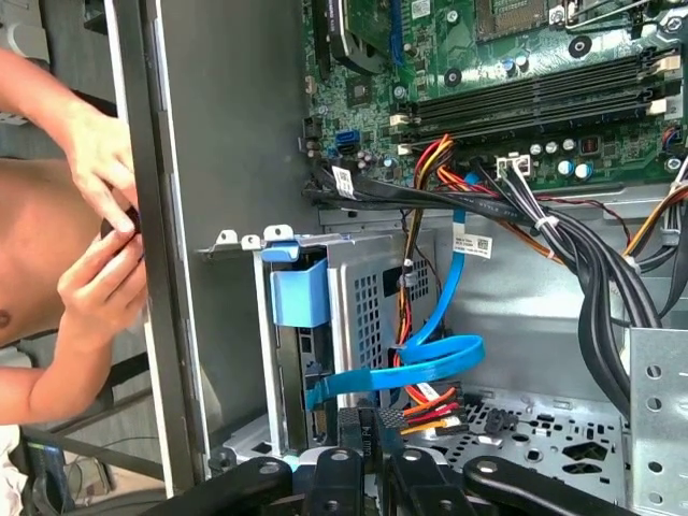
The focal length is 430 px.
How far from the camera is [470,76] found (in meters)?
0.28

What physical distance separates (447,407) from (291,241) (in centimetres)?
10.0

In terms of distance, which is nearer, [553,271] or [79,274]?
[553,271]

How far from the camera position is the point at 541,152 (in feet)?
0.83

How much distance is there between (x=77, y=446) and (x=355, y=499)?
3.369 feet

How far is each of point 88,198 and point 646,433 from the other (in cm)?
48.6

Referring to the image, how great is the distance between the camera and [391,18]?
0.29 metres

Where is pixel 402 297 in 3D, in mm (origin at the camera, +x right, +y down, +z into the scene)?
(38, 21, 263)

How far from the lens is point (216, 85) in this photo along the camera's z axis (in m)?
0.25

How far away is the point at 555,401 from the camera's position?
11.42 inches

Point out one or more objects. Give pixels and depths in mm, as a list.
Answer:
- blue-framed disk [300, 291]: 197 mm

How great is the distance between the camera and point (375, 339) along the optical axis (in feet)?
0.77

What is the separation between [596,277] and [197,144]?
0.21 meters

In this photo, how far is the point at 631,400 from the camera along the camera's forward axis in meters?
0.13

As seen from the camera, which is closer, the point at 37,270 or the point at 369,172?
the point at 369,172

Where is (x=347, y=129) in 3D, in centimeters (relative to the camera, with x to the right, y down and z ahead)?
(0.5, -10.3, 33.0)

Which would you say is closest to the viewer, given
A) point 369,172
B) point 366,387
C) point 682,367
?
point 682,367

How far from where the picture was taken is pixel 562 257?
201 millimetres
